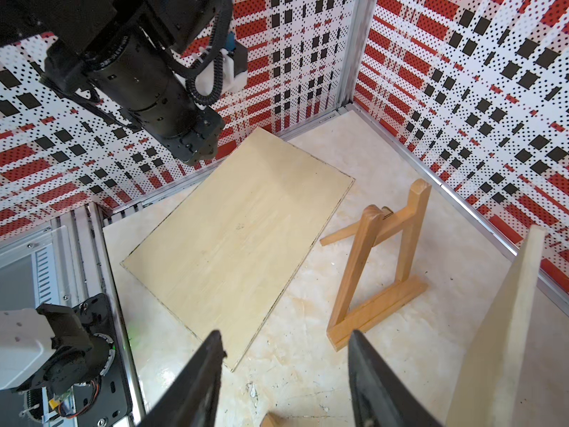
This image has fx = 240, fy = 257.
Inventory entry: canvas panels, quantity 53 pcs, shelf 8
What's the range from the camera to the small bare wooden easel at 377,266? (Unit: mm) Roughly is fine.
488
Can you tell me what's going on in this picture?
A small empty easel stands beside a flat tan board on a pale surface, with black robot parts at the left, gripper fingers at the bottom and red and white perforated panels behind.
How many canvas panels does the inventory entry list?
53 pcs
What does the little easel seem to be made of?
Wood
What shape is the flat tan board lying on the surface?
Rectangular
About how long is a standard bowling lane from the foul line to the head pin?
About 18 metres (60 feet)
